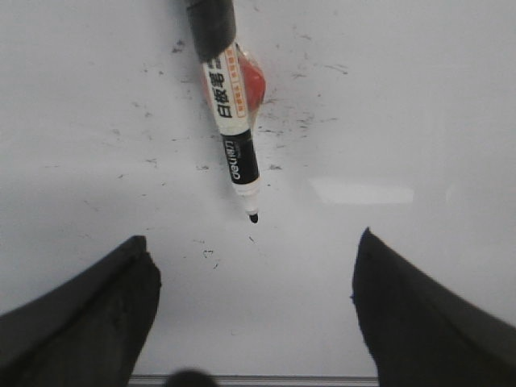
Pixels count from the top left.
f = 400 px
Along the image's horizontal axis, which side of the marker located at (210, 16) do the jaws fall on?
right

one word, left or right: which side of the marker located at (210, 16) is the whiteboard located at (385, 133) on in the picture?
right

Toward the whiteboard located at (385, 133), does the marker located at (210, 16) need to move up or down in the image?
down

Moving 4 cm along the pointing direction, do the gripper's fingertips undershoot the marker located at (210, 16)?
yes

